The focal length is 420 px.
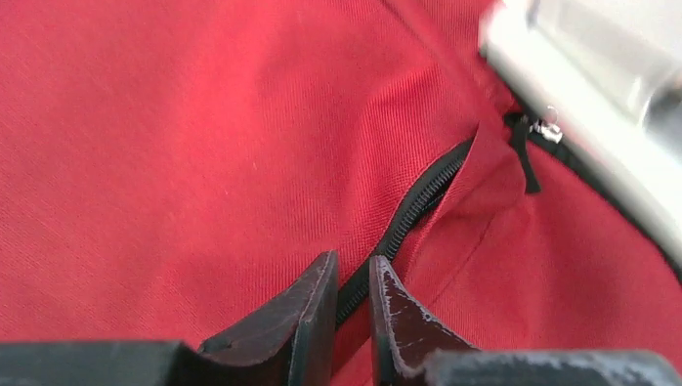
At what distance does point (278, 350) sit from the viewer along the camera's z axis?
2.74 inches

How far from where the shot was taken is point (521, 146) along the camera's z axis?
20.1 cm

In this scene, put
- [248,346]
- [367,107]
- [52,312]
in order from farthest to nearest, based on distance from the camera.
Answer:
1. [367,107]
2. [52,312]
3. [248,346]

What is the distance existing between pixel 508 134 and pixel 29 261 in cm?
20.1

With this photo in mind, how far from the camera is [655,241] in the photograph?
0.191 m

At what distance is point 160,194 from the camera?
156 mm

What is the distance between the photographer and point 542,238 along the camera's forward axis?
0.198m

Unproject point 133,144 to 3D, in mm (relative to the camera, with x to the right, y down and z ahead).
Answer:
(-74, -17, 156)

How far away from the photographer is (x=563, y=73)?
10.3cm

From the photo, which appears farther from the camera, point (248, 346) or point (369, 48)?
point (369, 48)

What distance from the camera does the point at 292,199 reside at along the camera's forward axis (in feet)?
0.535

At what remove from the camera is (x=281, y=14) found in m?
0.166

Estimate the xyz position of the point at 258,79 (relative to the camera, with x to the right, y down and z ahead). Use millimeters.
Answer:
(-31, -43, 162)

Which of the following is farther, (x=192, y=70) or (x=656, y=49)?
(x=192, y=70)

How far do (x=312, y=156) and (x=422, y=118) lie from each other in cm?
4.9

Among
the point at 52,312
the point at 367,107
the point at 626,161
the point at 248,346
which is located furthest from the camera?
the point at 367,107

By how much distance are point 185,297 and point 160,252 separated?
0.018m

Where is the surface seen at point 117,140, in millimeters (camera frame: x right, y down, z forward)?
(-79, -19, 155)

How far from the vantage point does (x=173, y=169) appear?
15.8 cm

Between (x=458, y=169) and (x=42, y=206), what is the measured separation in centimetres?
15.1

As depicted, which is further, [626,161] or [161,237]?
[161,237]

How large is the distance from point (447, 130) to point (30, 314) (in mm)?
162

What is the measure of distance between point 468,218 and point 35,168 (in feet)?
0.537
